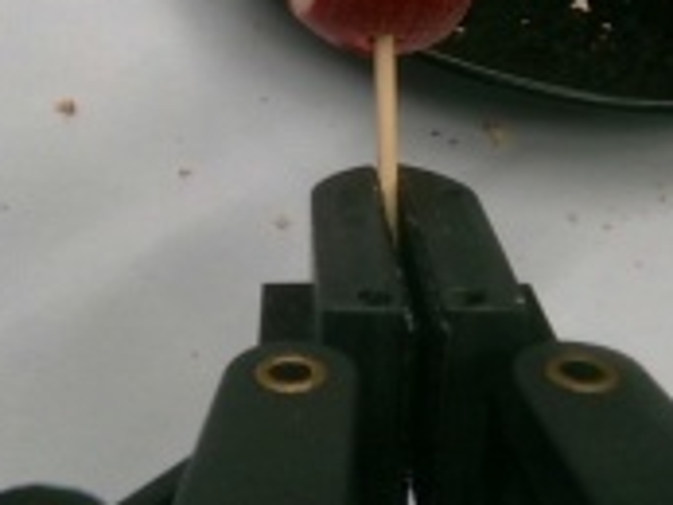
**Point [538, 413] vs point [180, 336]: is the first one nearer the camera?**
Yep

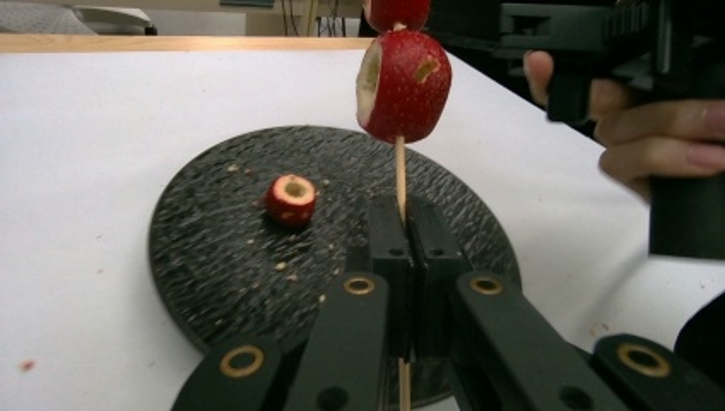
**Point [426, 115] vs point [527, 281]: is the first one nearer the camera?**
Yep

